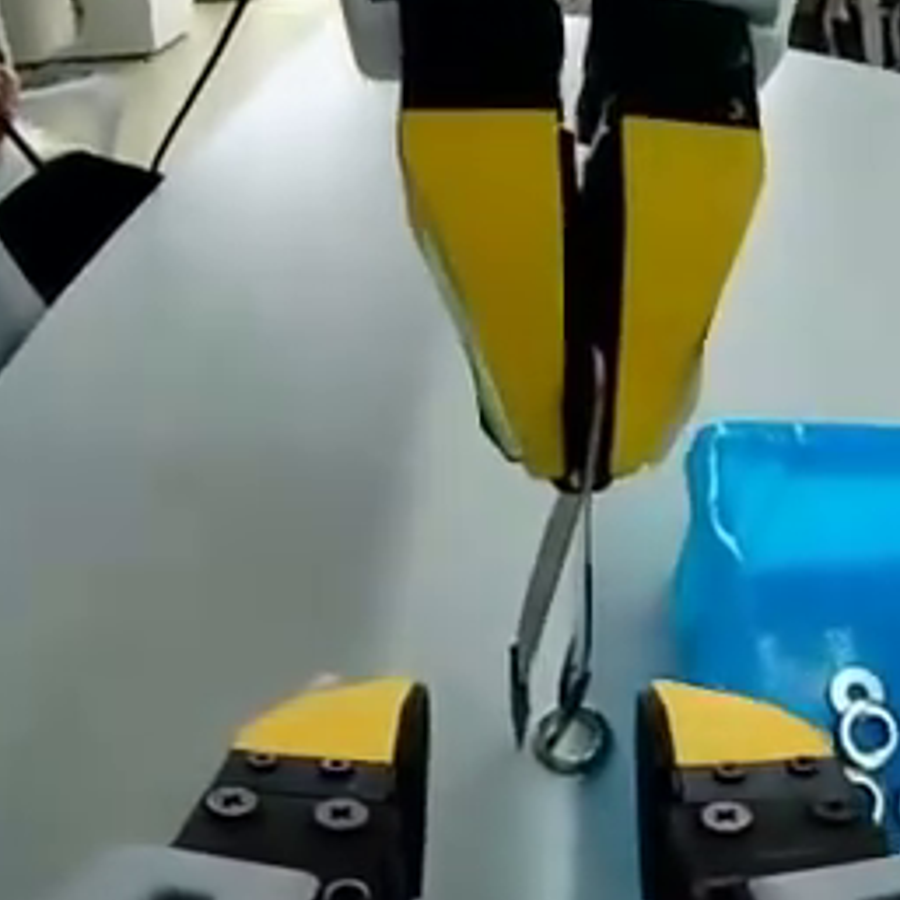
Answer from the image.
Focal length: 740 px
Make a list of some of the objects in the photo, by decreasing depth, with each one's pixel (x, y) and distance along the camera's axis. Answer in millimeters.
metal washer: [849, 688], 173 mm
metal washer: [576, 744], 161 mm

